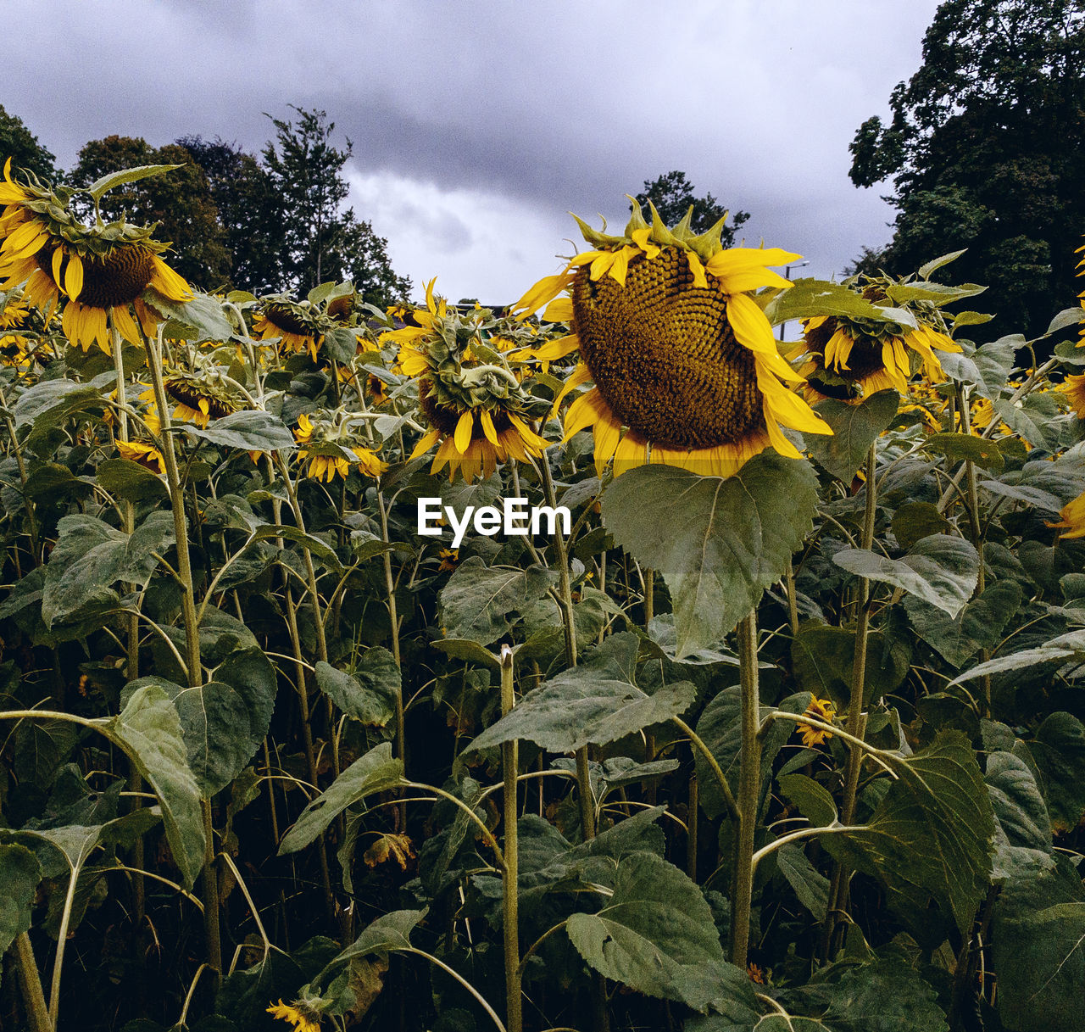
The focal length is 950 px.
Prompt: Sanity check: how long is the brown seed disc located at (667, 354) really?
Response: 18.8 cm

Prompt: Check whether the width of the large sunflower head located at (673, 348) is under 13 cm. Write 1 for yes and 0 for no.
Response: 0

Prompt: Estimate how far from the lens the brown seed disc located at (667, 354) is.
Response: 77.2 cm

